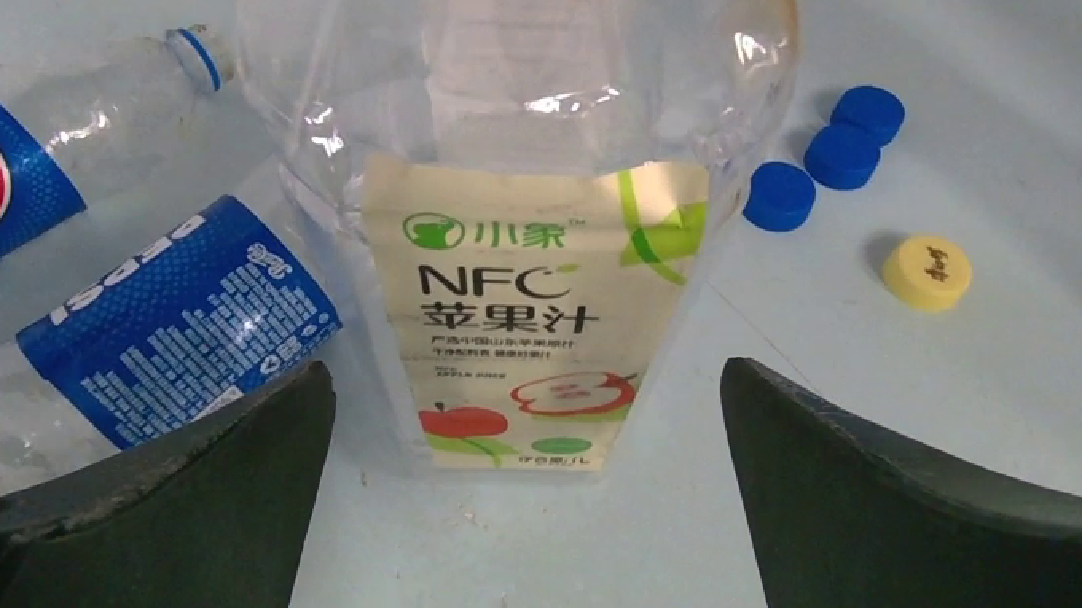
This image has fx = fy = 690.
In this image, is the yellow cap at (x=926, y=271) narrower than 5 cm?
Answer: yes
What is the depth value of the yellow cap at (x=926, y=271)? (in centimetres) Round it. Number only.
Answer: 27
